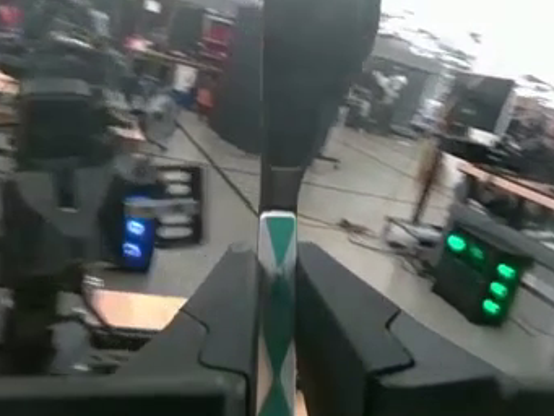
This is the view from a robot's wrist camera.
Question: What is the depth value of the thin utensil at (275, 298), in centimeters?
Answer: 9.8 centimeters

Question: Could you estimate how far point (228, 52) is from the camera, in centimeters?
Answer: 500.7 centimeters

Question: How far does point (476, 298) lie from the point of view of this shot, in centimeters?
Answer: 341.0 centimeters

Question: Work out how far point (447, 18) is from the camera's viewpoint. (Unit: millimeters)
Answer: 4899 millimeters

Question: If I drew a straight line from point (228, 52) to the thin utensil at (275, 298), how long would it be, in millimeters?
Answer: 5158 millimeters

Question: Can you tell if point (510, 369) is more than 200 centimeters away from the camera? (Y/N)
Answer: Y

